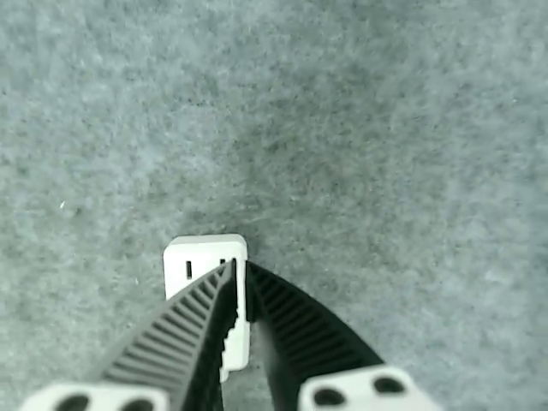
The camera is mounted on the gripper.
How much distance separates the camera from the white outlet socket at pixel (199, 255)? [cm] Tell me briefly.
Depth: 12.8 centimeters.
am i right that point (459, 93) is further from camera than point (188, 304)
yes
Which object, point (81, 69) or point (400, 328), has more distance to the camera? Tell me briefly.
Point (400, 328) is deeper.
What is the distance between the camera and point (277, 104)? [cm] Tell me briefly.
I'd estimate 14.7 centimeters.
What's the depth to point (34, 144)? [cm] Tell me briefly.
Close to 13.8 centimeters.
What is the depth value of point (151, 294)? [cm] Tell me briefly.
Depth: 15.2 centimeters.
